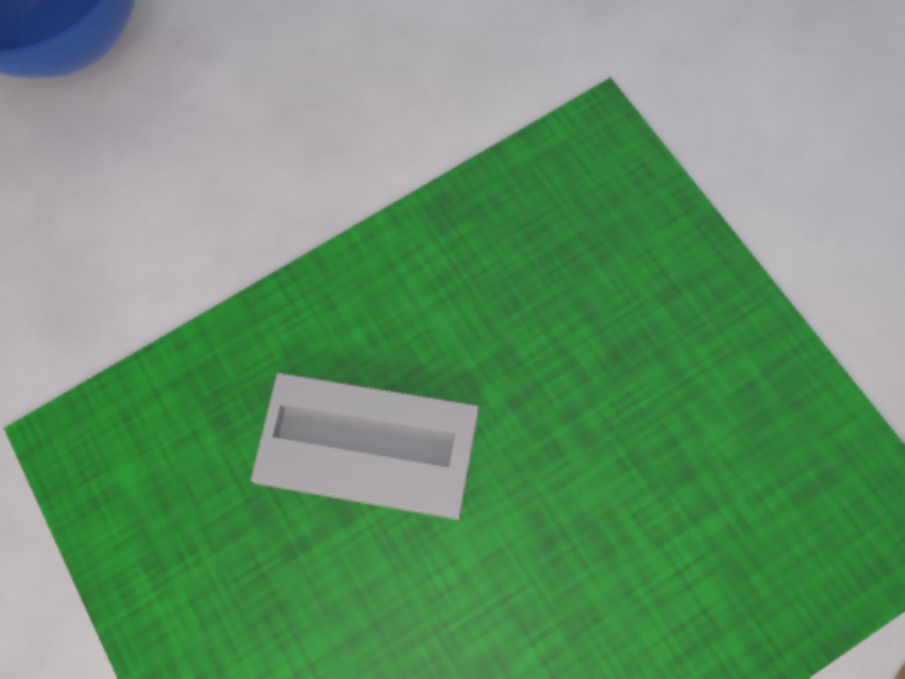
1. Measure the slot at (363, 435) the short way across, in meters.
0.015 m
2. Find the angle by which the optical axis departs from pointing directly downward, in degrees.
18 degrees
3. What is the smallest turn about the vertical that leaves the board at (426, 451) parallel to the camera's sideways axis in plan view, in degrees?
10 degrees
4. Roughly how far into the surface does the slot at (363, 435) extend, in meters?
0.009 m
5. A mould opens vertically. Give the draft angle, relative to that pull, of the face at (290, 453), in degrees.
90 degrees
